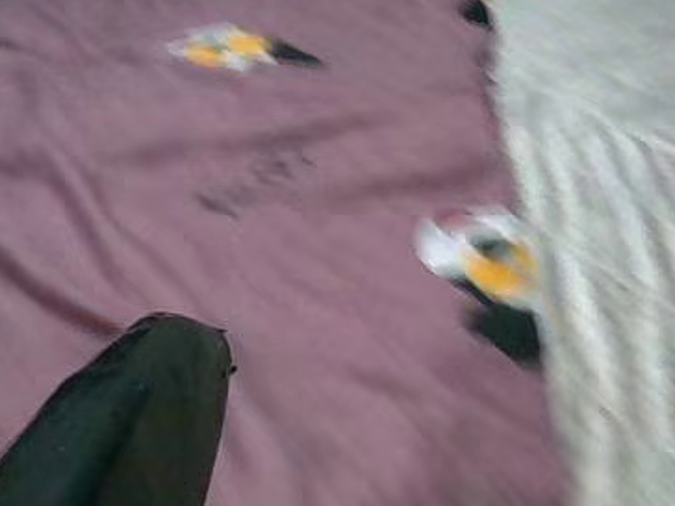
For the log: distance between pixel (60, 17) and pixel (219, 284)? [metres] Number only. 0.423
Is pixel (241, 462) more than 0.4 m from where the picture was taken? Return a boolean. false
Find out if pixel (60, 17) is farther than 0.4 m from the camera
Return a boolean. true
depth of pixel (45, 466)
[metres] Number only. 0.065
